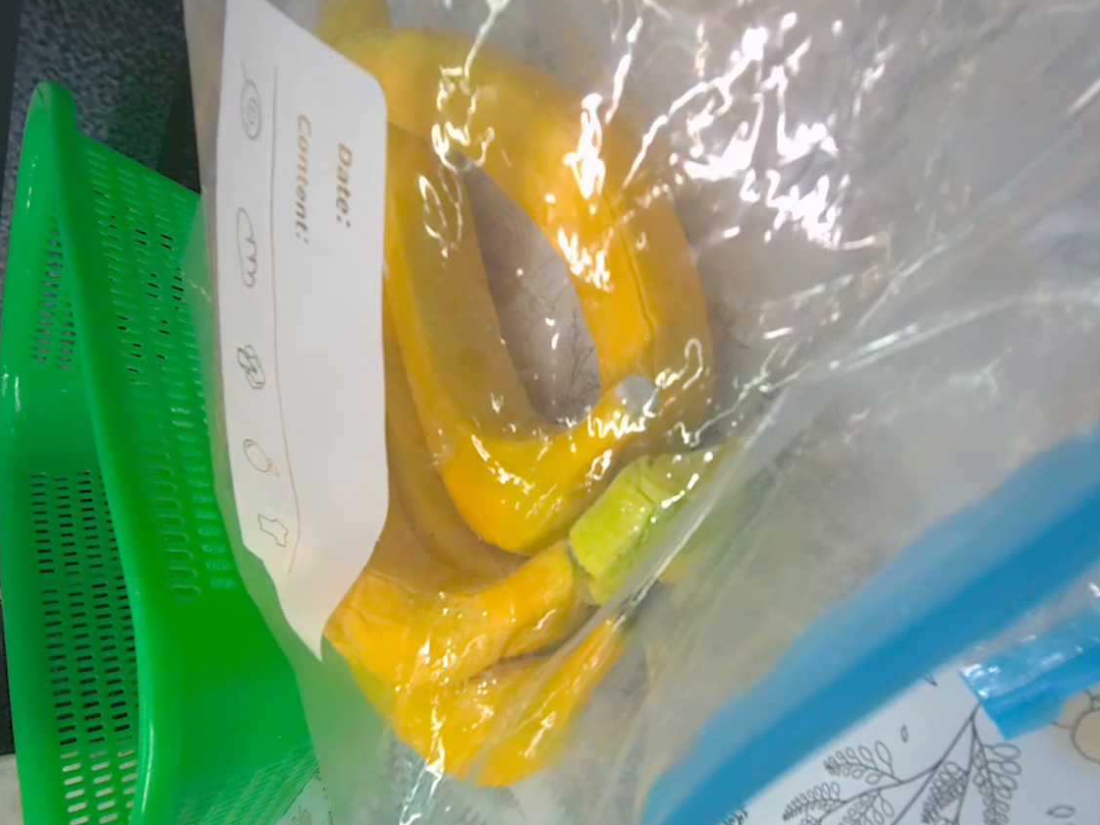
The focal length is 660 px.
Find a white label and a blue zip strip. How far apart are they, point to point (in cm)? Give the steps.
White label: pixel (300, 107), depth ≈ 14.2 cm
Blue zip strip: pixel (1059, 672), depth ≈ 12.6 cm
Gap across the image ≈ 18.8 cm
Depth gap = 14.2 - 12.6 = 1.6 cm
Distance = √(gap across the image² + depth gap²) = √(18.8² + 1.6²) = 18.9 cm
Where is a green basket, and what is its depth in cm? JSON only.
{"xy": [162, 738], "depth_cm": 20.4}
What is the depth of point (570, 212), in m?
0.14
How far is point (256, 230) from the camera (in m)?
0.16
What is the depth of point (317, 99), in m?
0.14
